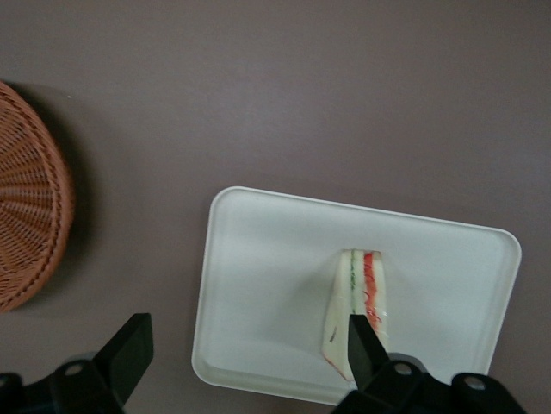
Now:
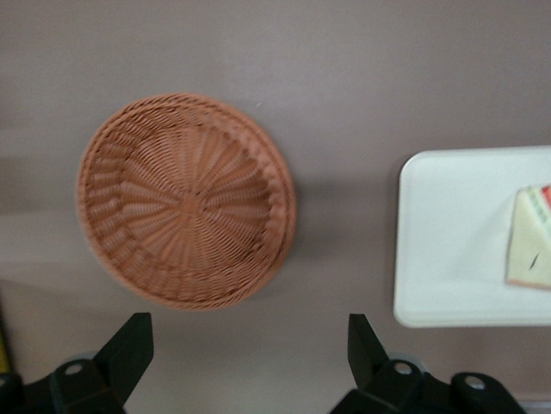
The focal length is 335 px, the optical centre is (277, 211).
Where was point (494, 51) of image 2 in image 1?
[327, 94]
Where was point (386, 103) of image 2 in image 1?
[207, 124]
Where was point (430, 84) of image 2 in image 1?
[257, 113]
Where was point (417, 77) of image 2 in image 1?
[244, 103]
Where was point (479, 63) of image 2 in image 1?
[311, 103]
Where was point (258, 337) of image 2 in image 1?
[36, 364]
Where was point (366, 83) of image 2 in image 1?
[188, 98]
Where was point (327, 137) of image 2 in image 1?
[140, 148]
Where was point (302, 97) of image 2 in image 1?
[118, 99]
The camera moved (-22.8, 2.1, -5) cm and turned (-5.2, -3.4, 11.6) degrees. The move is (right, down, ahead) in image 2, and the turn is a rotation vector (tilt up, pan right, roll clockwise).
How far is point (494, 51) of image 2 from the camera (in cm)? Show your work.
In image 1: (327, 94)
Lens distortion: small
With the camera's turn undone = (327, 94) rotated by (5.2, 3.4, -11.6) degrees = (321, 47)
Parallax in x = 321 - 494 = -173 px
Pixels from centre = 321 - 277 = 44 px
Depth = (focal length * move right - pixels from centre * move ahead) / parallax = (335 * (-22.8) - 44 * (-5)) / (-173) = (-7638 - (-220)) / (-173) = -7418 / (-173) = 42.9 cm
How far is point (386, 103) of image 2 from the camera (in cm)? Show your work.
In image 1: (207, 124)
Lens distortion: small
With the camera's turn undone = (207, 124) rotated by (5.2, 3.4, -11.6) degrees = (207, 106)
Parallax in x = 207 - 386 = -179 px
Pixels from centre = 207 - 277 = -70 px
Depth = (focal length * move right - pixels from centre * move ahead) / parallax = (335 * (-22.8) - (-70) * (-5)) / (-179) = (-7638 - 350) / (-179) = -7988 / (-179) = 44.6 cm
